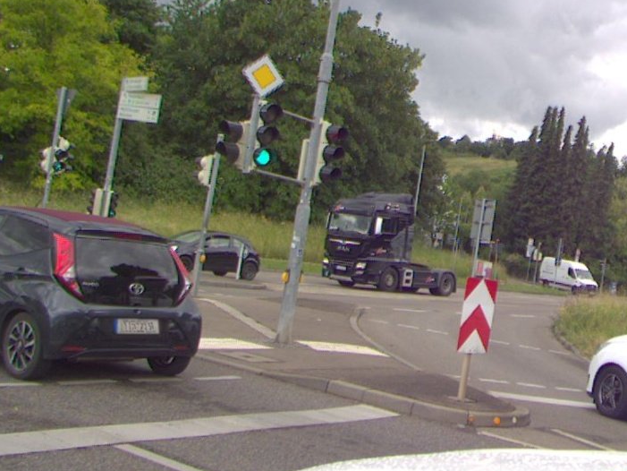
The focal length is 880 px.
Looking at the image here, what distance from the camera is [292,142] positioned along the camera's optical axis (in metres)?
57.3

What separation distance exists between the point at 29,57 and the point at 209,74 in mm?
15154

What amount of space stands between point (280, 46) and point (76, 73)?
12.3 metres

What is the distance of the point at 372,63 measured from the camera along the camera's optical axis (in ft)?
201

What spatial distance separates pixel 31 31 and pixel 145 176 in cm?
925

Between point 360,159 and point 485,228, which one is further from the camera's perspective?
point 360,159

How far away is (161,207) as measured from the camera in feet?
172

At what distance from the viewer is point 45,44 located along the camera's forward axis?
5441cm

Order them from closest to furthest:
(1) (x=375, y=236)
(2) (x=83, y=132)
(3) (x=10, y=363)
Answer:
(3) (x=10, y=363), (1) (x=375, y=236), (2) (x=83, y=132)

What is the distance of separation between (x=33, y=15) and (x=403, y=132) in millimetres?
30306

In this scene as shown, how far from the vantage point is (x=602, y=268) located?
7526cm

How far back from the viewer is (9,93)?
165ft

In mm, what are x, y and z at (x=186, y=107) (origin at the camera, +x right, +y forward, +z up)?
(-7486, 59164, 7685)

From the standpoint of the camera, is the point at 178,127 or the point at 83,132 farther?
the point at 178,127

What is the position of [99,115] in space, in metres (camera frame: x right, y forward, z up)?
(-11.21, 53.09, 6.25)

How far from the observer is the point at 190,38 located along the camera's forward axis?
6623 centimetres

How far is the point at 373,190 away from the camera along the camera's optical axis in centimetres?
6295

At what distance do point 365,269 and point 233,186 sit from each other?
24.0m

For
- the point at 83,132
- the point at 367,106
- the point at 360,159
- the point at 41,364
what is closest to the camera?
the point at 41,364

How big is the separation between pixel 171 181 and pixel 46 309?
48.5 m

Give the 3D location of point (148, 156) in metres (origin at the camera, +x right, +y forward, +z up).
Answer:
(-9.28, 56.47, 4.48)

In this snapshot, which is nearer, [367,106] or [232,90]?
[232,90]

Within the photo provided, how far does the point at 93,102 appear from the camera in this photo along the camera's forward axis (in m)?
51.8
